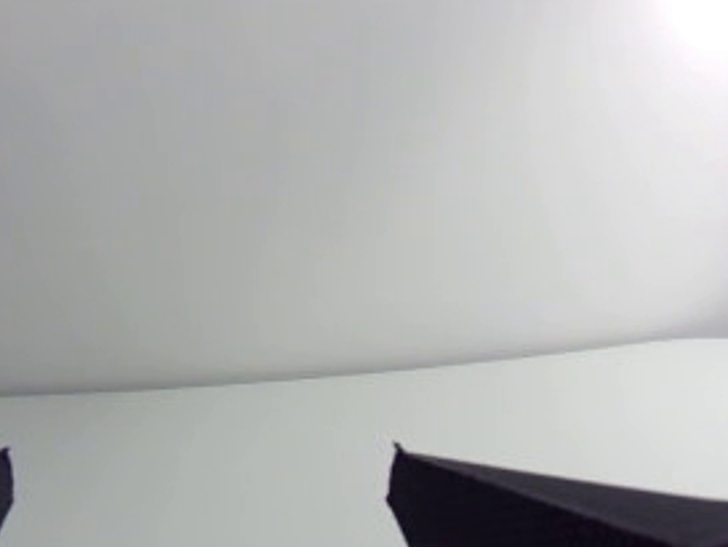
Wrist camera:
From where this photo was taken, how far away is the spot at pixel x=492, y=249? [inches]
about 33.7 inches
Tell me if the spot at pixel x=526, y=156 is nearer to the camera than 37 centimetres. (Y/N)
N
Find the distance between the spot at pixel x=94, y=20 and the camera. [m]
about 0.669 metres
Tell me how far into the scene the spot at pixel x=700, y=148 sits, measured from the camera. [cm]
about 94.4 centimetres
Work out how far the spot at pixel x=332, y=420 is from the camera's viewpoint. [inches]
about 25.7 inches
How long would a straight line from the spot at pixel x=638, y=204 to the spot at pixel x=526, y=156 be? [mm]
about 231 millimetres
